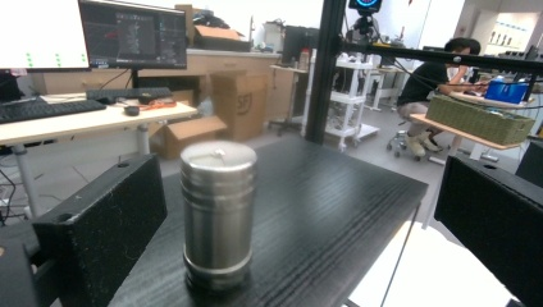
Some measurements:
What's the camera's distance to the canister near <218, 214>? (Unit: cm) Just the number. 14.0
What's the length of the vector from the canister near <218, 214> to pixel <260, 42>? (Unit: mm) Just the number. 3628
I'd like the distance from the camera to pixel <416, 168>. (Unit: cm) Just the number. 267.8
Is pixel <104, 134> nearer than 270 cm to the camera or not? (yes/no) Yes
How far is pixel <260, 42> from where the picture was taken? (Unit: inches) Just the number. 136.8
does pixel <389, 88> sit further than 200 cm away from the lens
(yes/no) Yes
